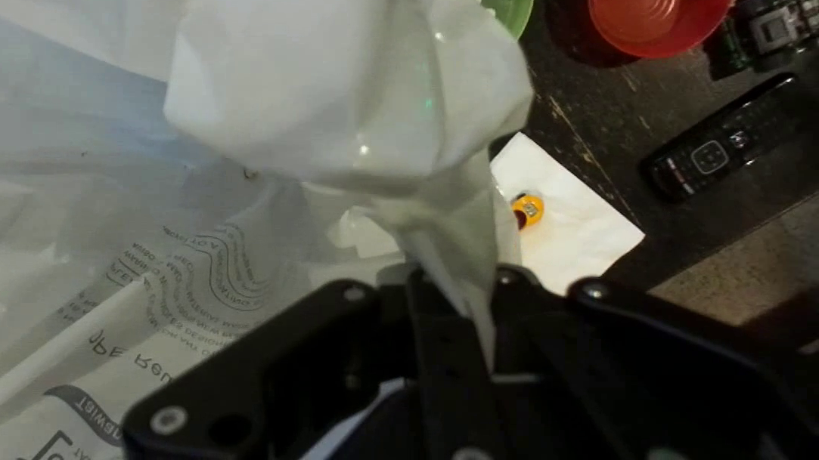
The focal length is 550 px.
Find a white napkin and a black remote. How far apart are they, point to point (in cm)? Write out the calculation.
White napkin: pixel (575, 243), depth ≈ 58.6 cm
Black remote: pixel (760, 121), depth ≈ 52.2 cm
Difference in the image plane ≈ 19.0 cm
Depth difference = 58.6 - 52.2 = 6.4 cm
Distance = sqrt(difference in the image plane^2 + depth difference^2) = sqrt(19.0^2 + 6.4^2) = 20.0 cm
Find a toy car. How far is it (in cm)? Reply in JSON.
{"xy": [770, 26], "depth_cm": 48.8}
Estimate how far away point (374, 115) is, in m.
0.113
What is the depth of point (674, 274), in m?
0.576
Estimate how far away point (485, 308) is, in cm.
12.0
